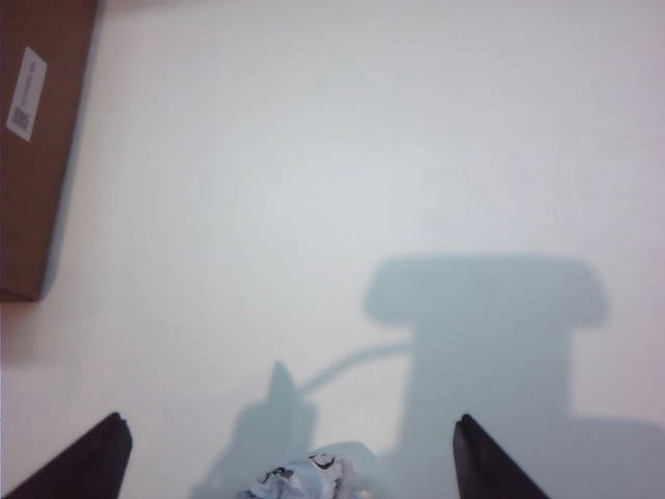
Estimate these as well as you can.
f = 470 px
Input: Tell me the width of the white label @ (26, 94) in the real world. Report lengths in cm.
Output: Approx. 1.2 centimeters
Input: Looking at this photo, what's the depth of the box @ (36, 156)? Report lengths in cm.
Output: Approx. 21.7 centimeters
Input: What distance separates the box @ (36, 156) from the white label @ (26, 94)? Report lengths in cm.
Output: Approx. 2.8 centimeters
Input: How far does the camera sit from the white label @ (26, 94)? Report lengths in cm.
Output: Approx. 21.4 centimeters
